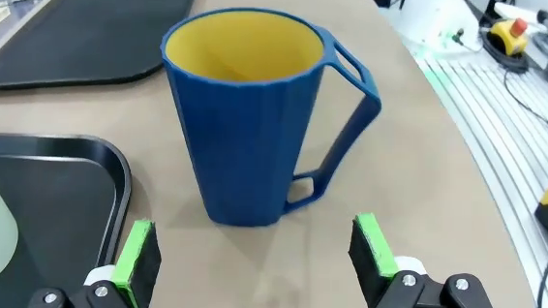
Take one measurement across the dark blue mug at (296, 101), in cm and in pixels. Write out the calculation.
Real span ≈ 9.9 cm
Endpoints: (183, 134), (373, 79)
Span in pixels = √((373 - 183)² + (134 - 79)²) = 198 px
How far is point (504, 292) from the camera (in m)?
0.173
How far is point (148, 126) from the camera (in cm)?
29.2
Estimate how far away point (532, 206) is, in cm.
38.3
